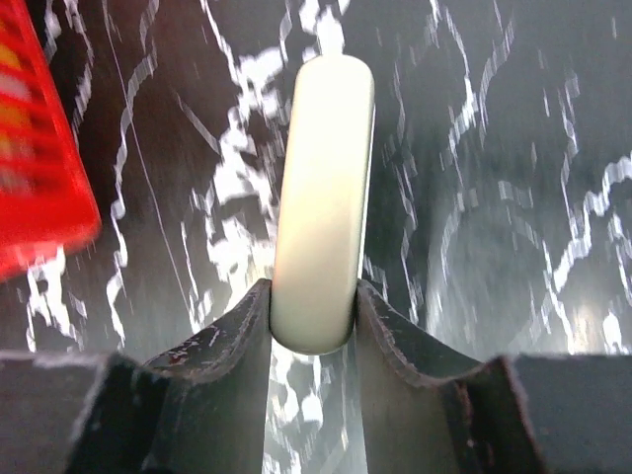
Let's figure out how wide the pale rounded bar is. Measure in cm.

2.8

